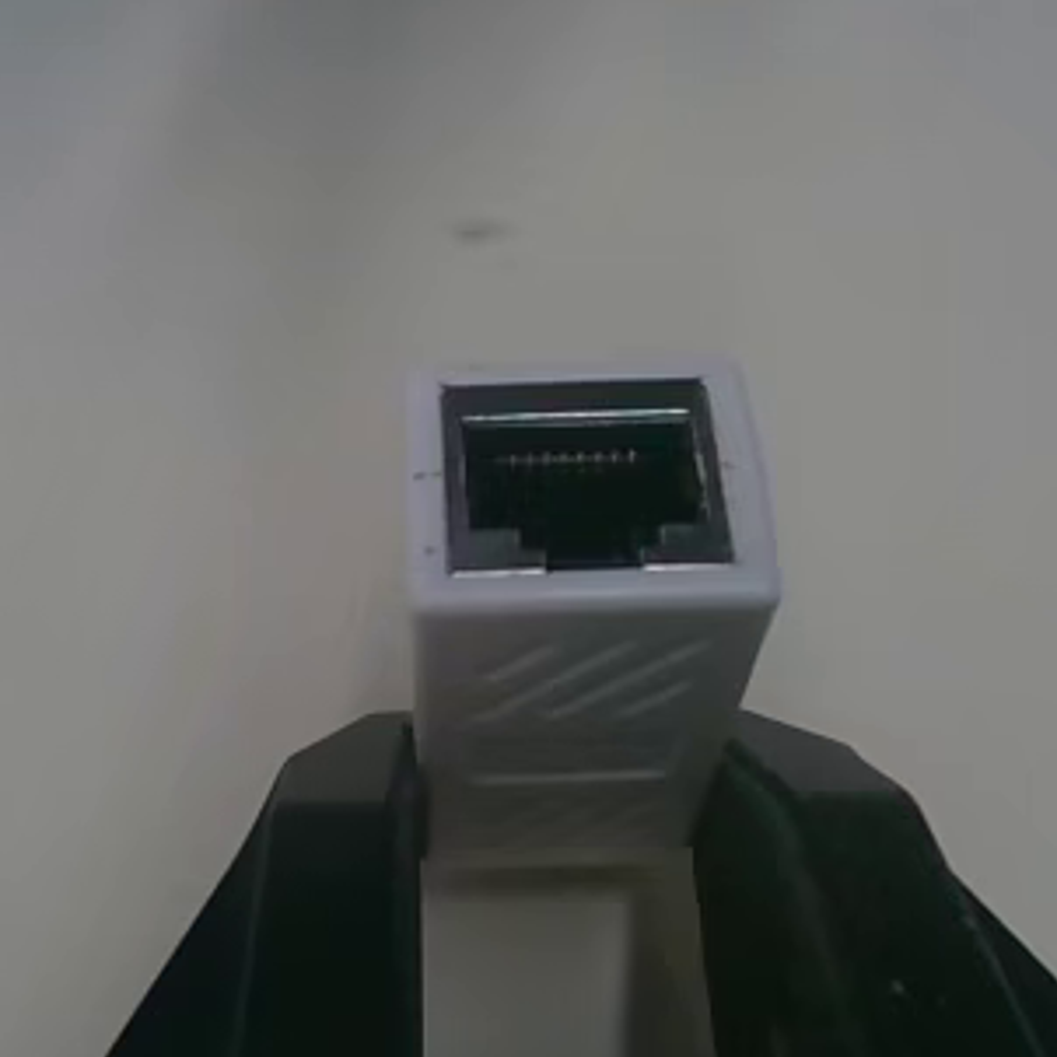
the white coupler depth from viewpoint: 8 centimetres.
the white coupler - width: 2 centimetres.
